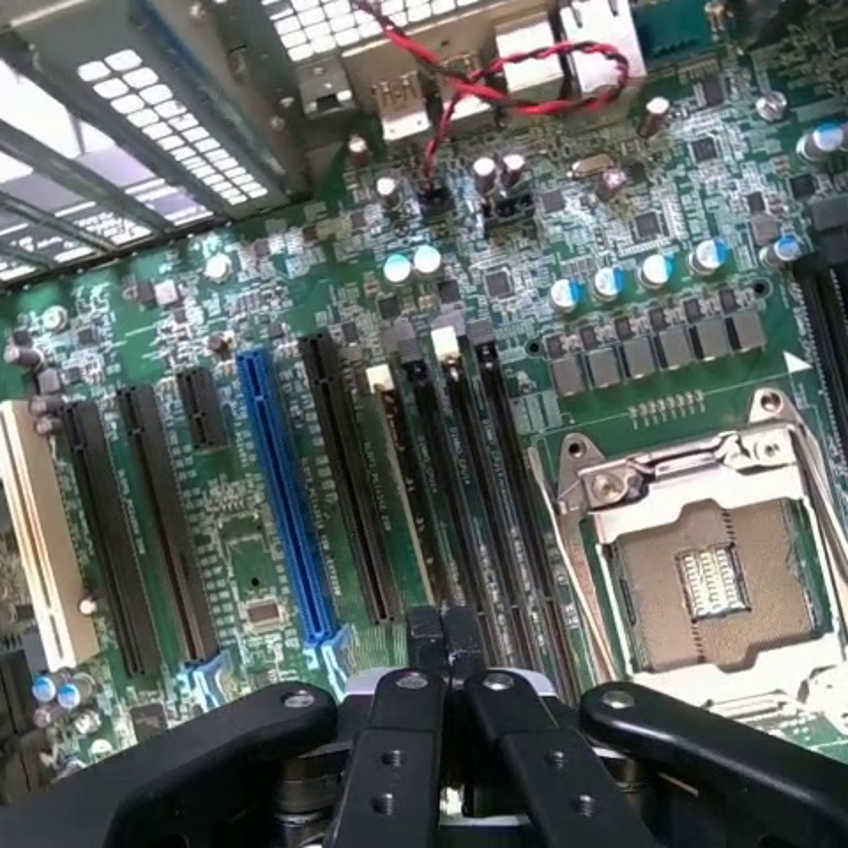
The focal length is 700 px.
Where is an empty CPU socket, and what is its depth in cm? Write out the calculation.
Position in the image: (705, 573)
Endpoints: (681, 443), (751, 698)
Span in the image = √((751 − 681)² + (698 − 443)²) = 264 px
Actual span ≈ 7.7 cm
Distance = focal length × actual span / span in the image = 700 × 7.7 / 264 = 20.4 cm
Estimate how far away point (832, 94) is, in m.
0.196
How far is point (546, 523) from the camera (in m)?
0.207
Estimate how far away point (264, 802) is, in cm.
9.7
